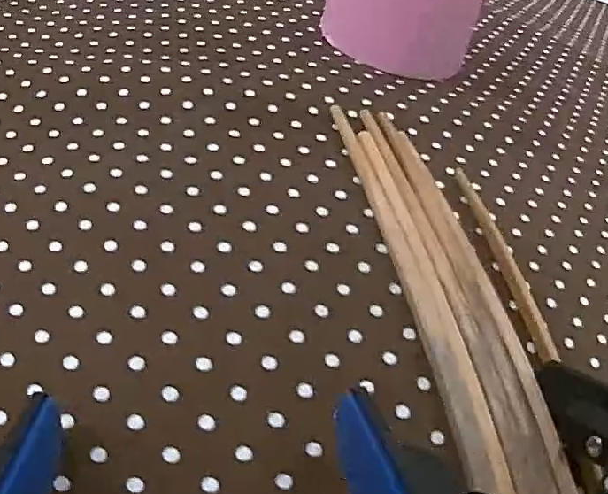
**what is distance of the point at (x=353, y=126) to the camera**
Approx. 218 mm

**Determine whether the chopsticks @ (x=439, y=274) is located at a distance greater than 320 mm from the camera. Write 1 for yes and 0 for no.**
0

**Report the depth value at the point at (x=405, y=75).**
Approx. 258 mm

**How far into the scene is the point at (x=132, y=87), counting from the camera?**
Approx. 209 mm

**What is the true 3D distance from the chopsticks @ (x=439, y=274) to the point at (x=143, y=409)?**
Approx. 98 mm

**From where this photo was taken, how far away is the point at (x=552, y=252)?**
Approx. 193 mm

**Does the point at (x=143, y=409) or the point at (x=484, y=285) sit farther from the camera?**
The point at (x=484, y=285)

